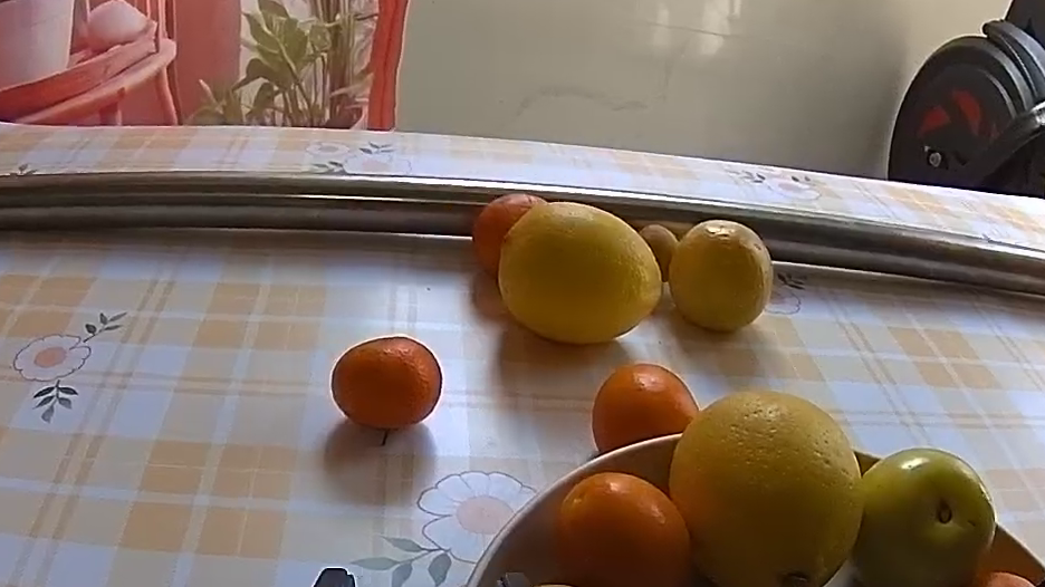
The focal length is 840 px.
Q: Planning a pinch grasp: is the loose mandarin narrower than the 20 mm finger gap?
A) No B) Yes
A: A)
